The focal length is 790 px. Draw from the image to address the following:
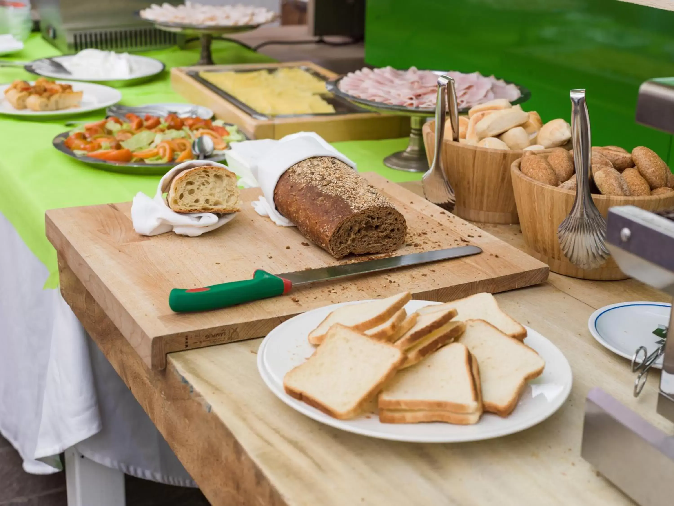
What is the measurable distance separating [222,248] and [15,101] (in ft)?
4.12

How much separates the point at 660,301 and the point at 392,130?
1.07 metres

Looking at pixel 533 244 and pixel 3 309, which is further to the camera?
pixel 3 309

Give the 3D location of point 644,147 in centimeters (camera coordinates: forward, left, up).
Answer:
(126, -49, 17)

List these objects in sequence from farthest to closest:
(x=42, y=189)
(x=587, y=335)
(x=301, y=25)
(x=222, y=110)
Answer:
(x=301, y=25), (x=222, y=110), (x=42, y=189), (x=587, y=335)

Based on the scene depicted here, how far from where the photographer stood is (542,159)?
1.22m

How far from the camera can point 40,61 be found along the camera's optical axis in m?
2.67

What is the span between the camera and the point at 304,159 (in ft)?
4.39

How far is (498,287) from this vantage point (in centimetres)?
114

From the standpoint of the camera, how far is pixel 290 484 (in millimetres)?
728

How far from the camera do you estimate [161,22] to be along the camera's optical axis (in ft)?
8.84

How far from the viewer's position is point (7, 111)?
2.14 meters

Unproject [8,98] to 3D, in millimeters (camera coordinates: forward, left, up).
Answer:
(2230, 924, 435)

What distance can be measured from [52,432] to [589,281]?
100 cm

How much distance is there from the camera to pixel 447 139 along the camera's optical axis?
1.41m

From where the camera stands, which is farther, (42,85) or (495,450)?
(42,85)

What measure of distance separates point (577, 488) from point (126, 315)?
0.58 meters

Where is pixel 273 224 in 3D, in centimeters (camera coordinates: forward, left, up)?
(132, 11, 5)

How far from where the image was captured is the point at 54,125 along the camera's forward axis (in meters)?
2.13

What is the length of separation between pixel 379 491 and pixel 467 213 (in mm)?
797

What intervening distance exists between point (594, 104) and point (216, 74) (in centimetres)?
113

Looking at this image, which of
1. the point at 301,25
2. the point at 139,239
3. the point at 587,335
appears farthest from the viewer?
the point at 301,25
